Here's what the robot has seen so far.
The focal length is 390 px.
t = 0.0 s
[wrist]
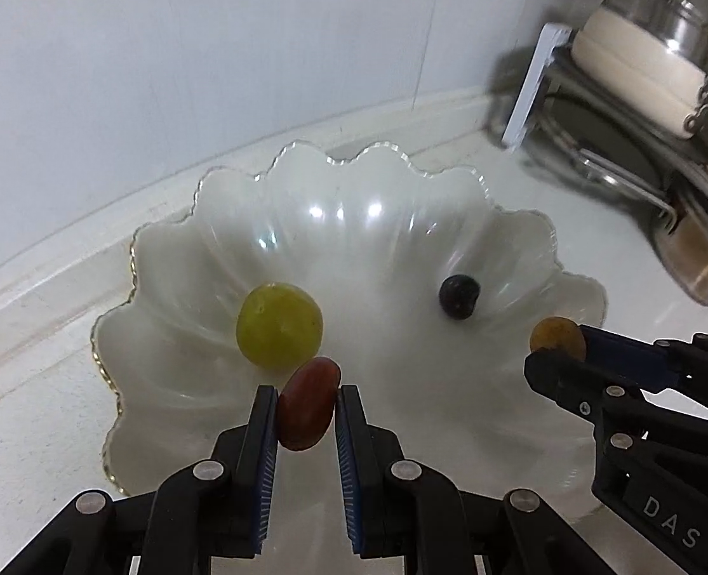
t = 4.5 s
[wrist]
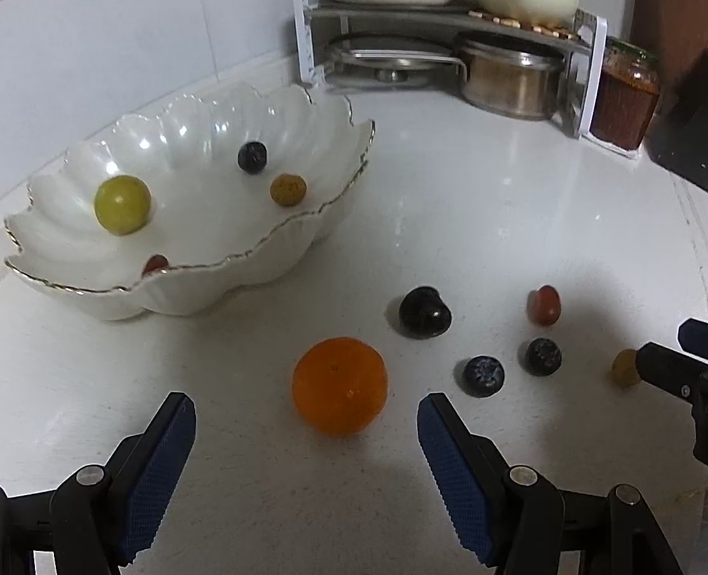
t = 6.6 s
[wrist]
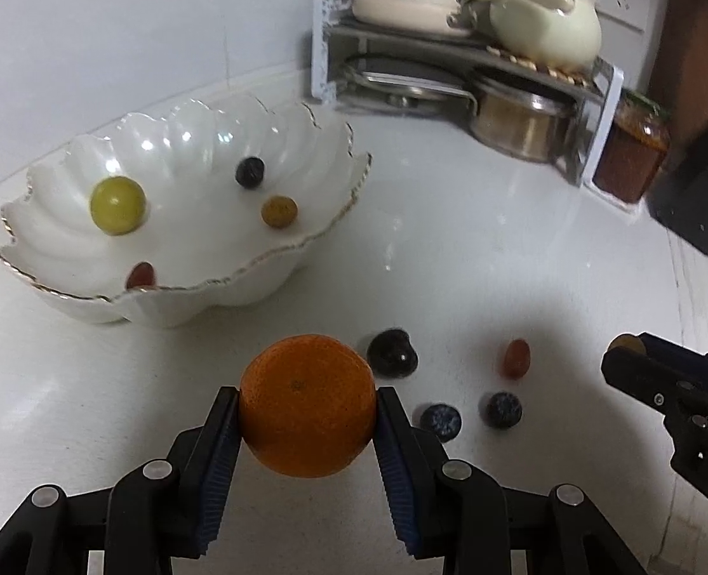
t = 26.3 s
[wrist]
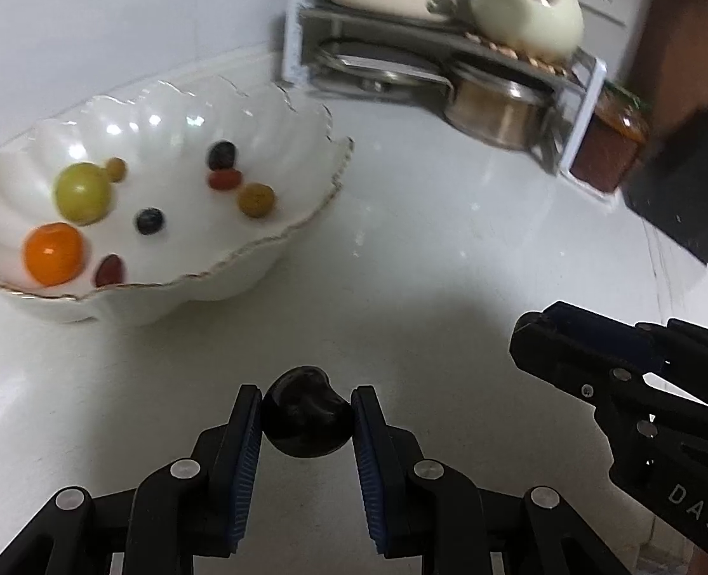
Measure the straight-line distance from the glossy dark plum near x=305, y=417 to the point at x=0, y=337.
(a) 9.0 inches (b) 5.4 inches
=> a
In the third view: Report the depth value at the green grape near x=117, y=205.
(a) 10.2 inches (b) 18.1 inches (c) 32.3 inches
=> a
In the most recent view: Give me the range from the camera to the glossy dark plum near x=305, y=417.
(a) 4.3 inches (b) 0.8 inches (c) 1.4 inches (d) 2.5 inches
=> a
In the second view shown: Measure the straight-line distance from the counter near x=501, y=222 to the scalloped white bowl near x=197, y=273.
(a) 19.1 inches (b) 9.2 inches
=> b
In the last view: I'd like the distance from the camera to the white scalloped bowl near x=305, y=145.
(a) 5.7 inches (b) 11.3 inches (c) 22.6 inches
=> b
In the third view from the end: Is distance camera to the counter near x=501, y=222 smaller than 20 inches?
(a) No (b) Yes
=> b
